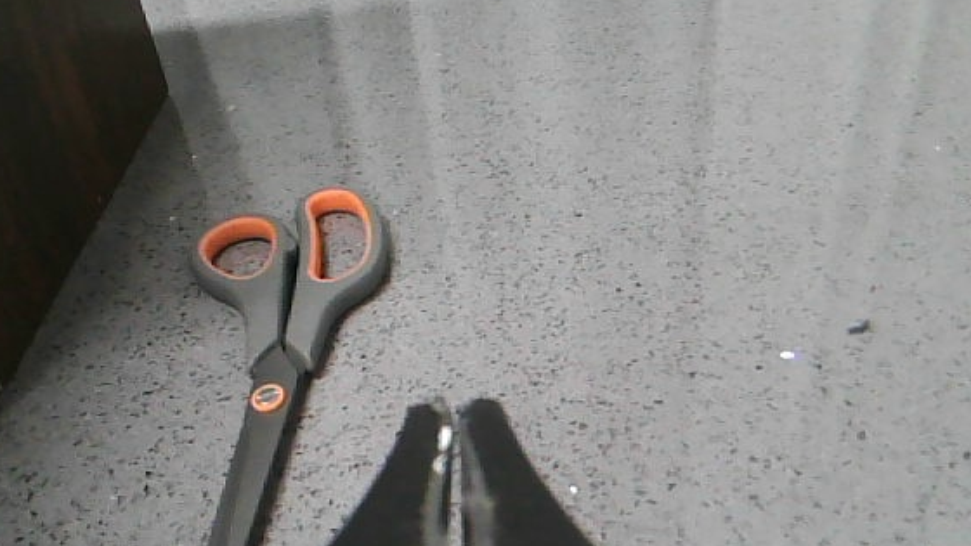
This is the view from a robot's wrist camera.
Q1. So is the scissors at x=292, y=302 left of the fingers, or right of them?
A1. left

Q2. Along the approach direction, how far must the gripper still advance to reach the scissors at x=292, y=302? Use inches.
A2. 7.0

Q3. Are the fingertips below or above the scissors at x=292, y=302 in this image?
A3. below

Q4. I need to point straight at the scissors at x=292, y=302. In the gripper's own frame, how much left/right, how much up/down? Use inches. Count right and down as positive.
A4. -2.2, 2.3

